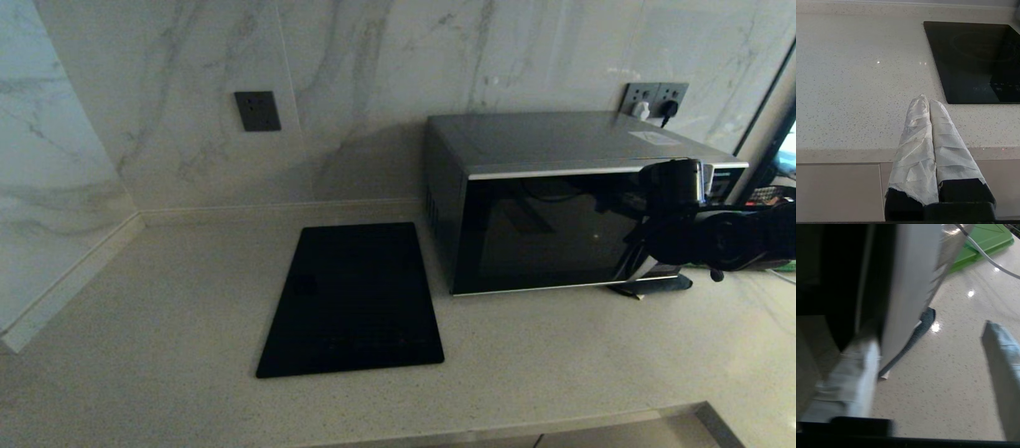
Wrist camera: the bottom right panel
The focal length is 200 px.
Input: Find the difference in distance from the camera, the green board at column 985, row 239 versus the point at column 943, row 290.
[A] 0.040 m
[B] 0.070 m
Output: B
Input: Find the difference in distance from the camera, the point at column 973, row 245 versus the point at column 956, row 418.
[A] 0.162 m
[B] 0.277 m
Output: A
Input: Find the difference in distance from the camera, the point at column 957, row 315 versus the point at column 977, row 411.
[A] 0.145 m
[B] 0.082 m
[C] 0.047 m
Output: B
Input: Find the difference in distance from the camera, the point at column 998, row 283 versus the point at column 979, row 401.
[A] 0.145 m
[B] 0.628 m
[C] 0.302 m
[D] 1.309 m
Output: A
